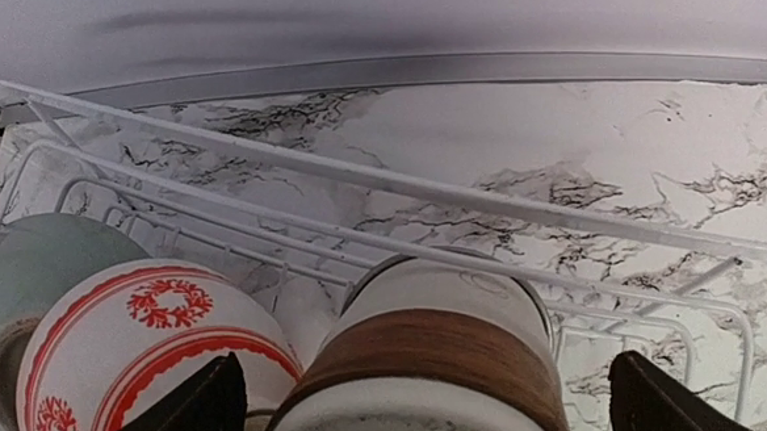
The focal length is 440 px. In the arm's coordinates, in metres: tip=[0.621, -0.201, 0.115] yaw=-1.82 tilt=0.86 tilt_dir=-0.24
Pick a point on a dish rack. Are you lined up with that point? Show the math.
Dish rack: at (625, 317)
Where the gripper would land if lowered vertically: (426, 385)
Error right in the picture ≈ 0.094 m
Error up in the picture ≈ 0.017 m
Picture right, in the arm's axes = (cos(yaw), sin(yaw)) = (cos(-1.82), sin(-1.82)) = (-0.247, -0.969)
Picture up, in the arm's axes = (-sin(yaw), cos(yaw)) = (0.969, -0.247)
Move = error right × picture right + error up × picture up = 0.094 × (-0.247, -0.969) + 0.017 × (0.969, -0.247) = (-0.007, -0.095) m
New position = tip + move = (0.621, -0.201) + (-0.007, -0.095) = (0.614, -0.296) m
Length of the move = √((-0.007)² + (-0.095)²) = 0.095 m
Lined up (within 0.02 m)? 0.095 ≥ 0.02, so no
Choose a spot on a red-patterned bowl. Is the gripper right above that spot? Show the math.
Red-patterned bowl: at (146, 322)
Where the gripper would land if lowered vertically: (426, 385)
Error right in the picture ≈ -0.079 m
Error up in the picture ≈ 0.010 m
Picture right, in the arm's axes = (cos(yaw), sin(yaw)) = (cos(-1.82), sin(-1.82)) = (-0.247, -0.969)
Picture up, in the arm's axes = (-sin(yaw), cos(yaw)) = (0.969, -0.247)
Move = error right × picture right + error up × picture up = -0.079 × (-0.247, -0.969) + 0.010 × (0.969, -0.247) = (0.029, 0.074) m
New position = tip + move = (0.621, -0.201) + (0.029, 0.074) = (0.650, -0.127) m
Length of the move = √(0.029² + 0.074²) = 0.079 m
Lined up (within 0.02 m)? 0.079 ≥ 0.02, so no
